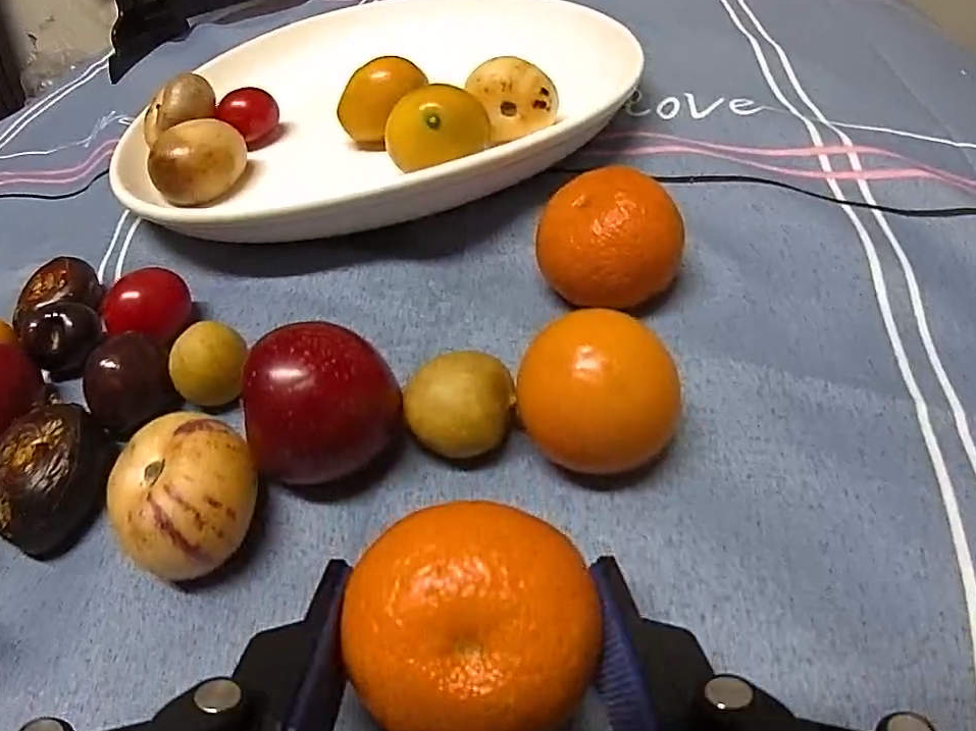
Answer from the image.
Going by the image alone, is the white oval plate at <317, 158> on the right or the left of the mandarin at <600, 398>?
Answer:
left
The large orange at <470, 614>: which way does the white oval plate at <317, 158> have to move to get there, right or left?
Answer:
right
would the white oval plate at <317, 158> travel farther from the camera or closer to it on its way to the mandarin?
Answer:
closer
Would the mandarin turn out too wide for fingers spreading to 2 inches?
Answer:
no
Toward the large orange at <470, 614>, does the mandarin need to move up or down in the image?
Answer:
down
For the white oval plate at <317, 158> to reach the large orange at <470, 614>, which depth direction relative to the camera is needed: farther or closer?
Answer:
closer
